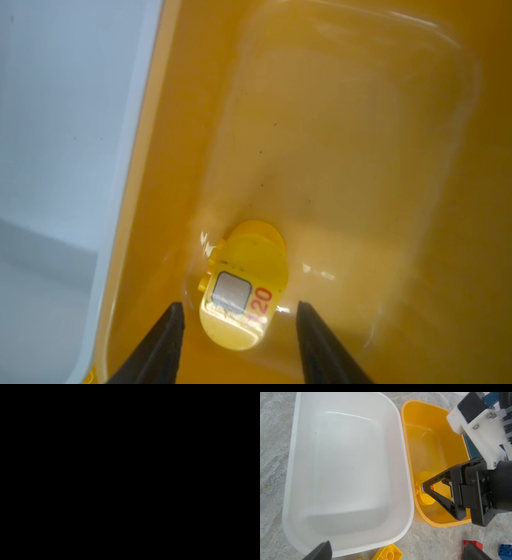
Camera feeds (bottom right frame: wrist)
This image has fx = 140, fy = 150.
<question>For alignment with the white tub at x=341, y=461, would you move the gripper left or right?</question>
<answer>left</answer>
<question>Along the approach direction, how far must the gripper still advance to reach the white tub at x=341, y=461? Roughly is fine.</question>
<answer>~17 cm</answer>
